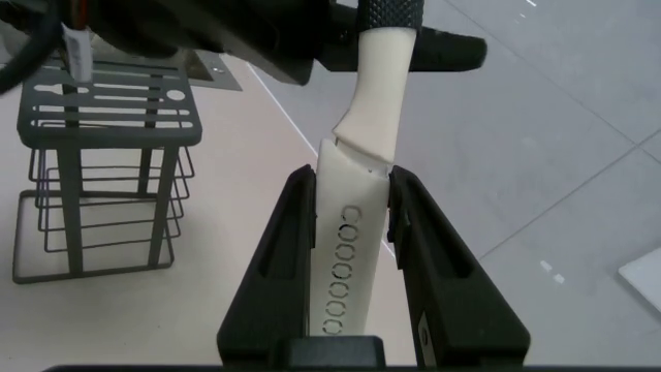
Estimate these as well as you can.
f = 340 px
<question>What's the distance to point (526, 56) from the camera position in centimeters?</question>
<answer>46.1 centimeters</answer>
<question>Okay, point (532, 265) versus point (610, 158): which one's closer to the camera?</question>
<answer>Point (610, 158)</answer>
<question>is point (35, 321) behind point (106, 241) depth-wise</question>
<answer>No</answer>
